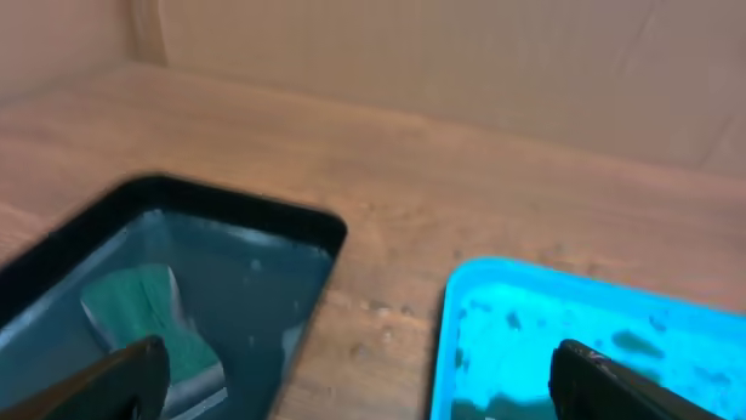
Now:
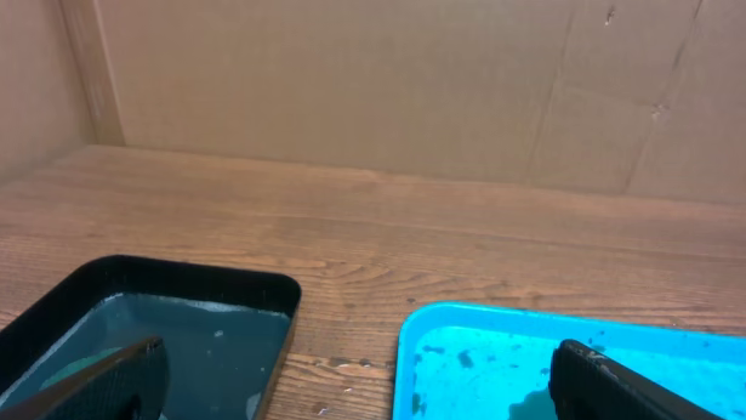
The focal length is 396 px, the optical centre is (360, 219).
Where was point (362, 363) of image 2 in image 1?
[403, 310]
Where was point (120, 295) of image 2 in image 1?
[159, 214]
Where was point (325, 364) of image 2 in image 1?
[365, 307]
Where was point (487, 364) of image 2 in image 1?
[536, 327]
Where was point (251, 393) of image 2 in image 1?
[288, 326]
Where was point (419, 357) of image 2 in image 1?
[464, 312]
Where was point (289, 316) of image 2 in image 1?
[331, 255]
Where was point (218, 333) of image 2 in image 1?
[256, 262]
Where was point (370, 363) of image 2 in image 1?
[411, 311]
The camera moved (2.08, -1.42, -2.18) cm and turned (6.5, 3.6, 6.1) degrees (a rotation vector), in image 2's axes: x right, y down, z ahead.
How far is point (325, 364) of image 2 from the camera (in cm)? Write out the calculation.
Match in image 1: (365, 307)
Lens distortion: small
Corrected for the turn = (365, 307) rotated by (-6.5, -3.6, -6.1) degrees = (352, 356)
Disparity in x = 352 - 325 = 27 px
Pixels from centre = 352 - 360 = -8 px
Depth = (focal length * move right - pixels from centre * move ahead) / disparity = (396 * 2.08 - (-8) * (-2.18)) / 27 = (823.68 - 17.44) / 27 = 806.24 / 27 = 29.9 cm
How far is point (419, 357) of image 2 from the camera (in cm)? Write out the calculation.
Match in image 1: (464, 312)
Lens distortion: small
Corrected for the turn = (464, 312) rotated by (-6.5, -3.6, -6.1) degrees = (453, 348)
Disparity in x = 453 - 419 = 34 px
Pixels from centre = 453 - 360 = 93 px
Depth = (focal length * move right - pixels from centre * move ahead) / disparity = (396 * 2.08 - 93 * (-2.18)) / 34 = (823.68 - (-202.74)) / 34 = 1026.42 / 34 = 30.2 cm
